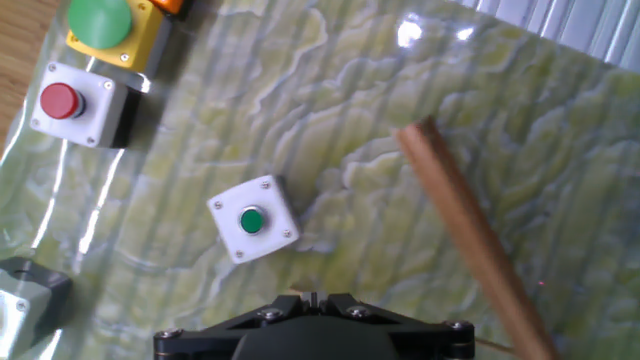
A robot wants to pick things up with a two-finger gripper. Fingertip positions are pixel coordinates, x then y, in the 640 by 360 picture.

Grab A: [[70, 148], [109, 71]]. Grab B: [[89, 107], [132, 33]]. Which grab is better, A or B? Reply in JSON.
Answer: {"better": "A", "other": "finger_hits_object"}

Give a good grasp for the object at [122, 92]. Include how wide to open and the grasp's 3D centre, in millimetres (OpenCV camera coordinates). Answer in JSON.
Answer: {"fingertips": [[56, 143], [88, 63]], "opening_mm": 87, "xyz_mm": [-253, -73, 458]}

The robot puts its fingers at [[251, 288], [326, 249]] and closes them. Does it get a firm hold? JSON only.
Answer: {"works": false, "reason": "misses"}

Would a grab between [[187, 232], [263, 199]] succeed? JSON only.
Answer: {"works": false, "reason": "finger_hits_object"}

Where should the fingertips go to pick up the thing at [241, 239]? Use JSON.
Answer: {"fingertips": [[215, 234], [296, 200]]}

